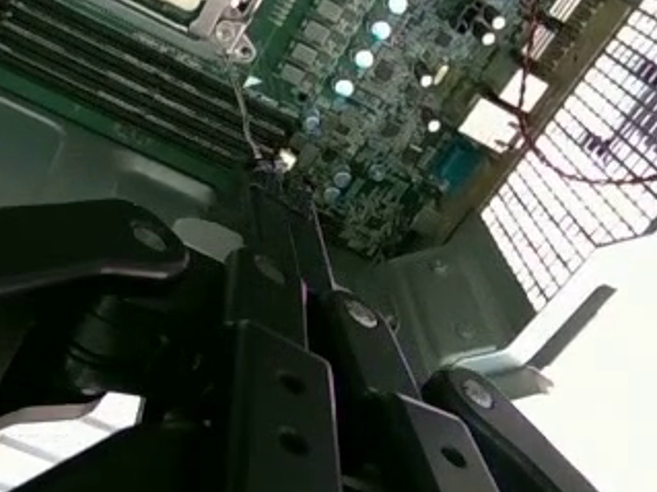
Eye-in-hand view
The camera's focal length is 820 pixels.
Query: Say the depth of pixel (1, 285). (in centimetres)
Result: 8.7 centimeters
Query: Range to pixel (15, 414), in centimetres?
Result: 9.9 centimeters
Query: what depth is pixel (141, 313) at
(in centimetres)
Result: 10.6 centimeters
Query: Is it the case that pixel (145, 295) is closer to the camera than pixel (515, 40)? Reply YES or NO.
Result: YES
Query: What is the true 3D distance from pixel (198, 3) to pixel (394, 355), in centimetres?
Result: 25.0 centimeters
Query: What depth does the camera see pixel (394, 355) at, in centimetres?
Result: 12.2 centimeters
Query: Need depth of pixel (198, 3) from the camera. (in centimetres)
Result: 33.4 centimeters
